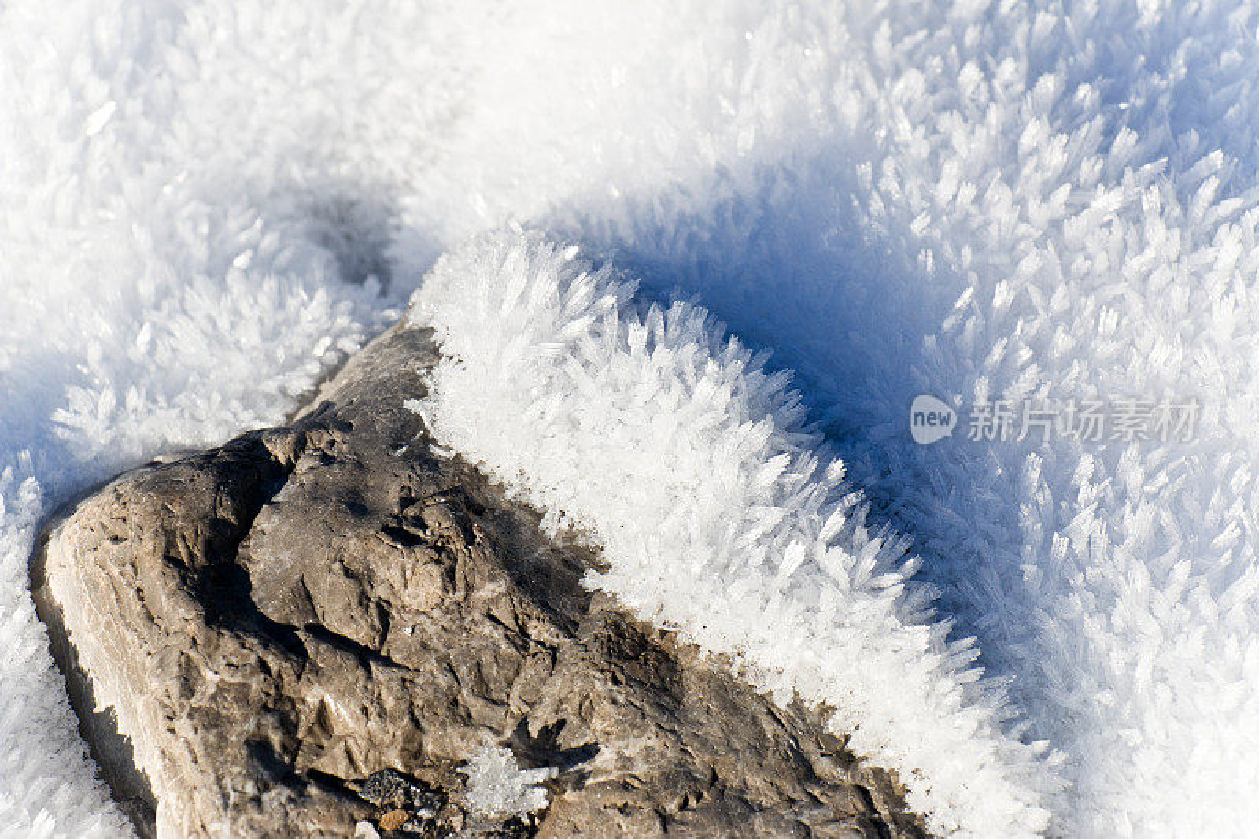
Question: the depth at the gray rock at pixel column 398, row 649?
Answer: That's 34.1 centimeters.

